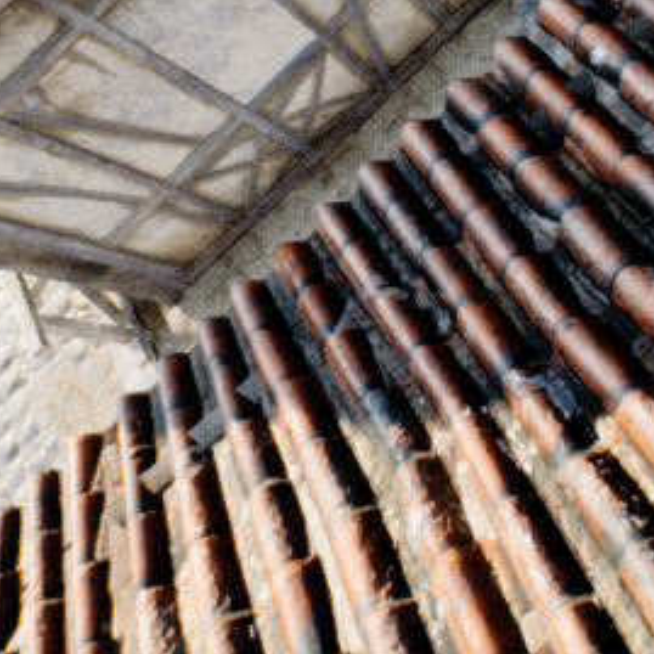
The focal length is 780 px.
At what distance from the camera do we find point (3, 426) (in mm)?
7592

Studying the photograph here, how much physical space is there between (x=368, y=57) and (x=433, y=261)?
12.9 ft

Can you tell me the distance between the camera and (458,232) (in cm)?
205

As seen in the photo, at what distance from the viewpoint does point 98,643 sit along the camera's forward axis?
2336mm

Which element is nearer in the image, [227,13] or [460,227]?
[460,227]

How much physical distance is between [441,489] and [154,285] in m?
5.00

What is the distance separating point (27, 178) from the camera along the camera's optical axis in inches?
194

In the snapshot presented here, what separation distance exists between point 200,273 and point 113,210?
1.23m

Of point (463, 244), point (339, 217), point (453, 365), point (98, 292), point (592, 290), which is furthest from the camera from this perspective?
point (98, 292)

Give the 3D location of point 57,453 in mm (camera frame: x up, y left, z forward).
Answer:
(-936, 2181, 7210)

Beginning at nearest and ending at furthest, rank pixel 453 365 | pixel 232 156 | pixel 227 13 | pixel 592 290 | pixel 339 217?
1. pixel 592 290
2. pixel 453 365
3. pixel 339 217
4. pixel 227 13
5. pixel 232 156

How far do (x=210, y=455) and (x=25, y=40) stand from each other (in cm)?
279

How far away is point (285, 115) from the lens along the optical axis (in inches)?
219

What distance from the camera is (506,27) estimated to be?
216 inches

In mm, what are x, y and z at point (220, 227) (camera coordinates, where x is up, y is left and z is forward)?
(833, 827, 6305)

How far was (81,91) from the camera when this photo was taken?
453 cm

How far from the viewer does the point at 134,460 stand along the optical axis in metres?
2.59

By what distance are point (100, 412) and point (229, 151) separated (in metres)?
2.63

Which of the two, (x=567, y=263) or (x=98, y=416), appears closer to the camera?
(x=567, y=263)

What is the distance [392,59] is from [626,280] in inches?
176

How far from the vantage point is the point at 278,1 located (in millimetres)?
4589

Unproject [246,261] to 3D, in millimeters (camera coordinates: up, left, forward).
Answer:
(578, 625, 6463)

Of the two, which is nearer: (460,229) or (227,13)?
(460,229)
